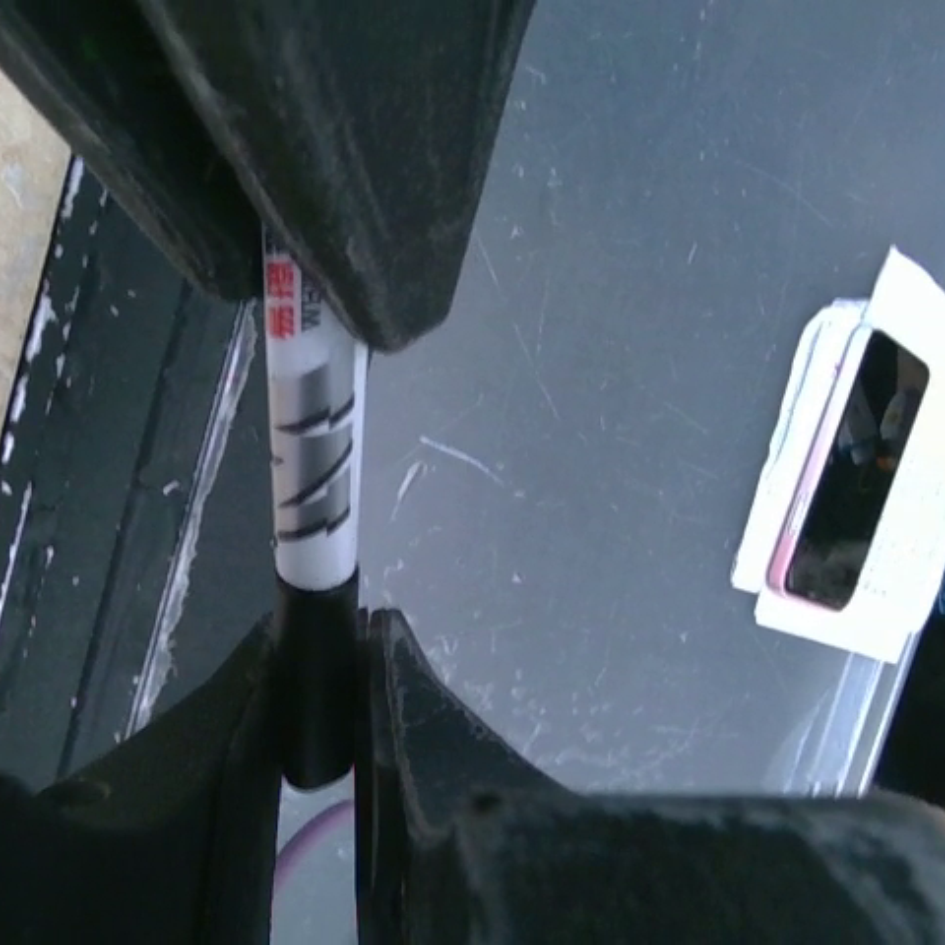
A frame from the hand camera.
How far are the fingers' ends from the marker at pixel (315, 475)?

0.062 m

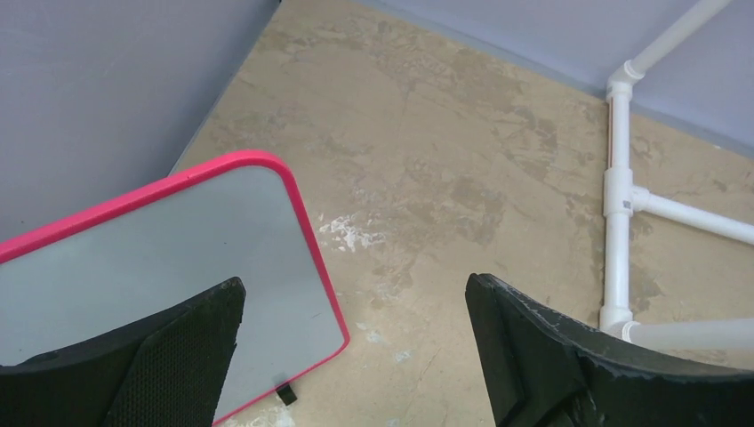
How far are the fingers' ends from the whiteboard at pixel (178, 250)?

0.100 m

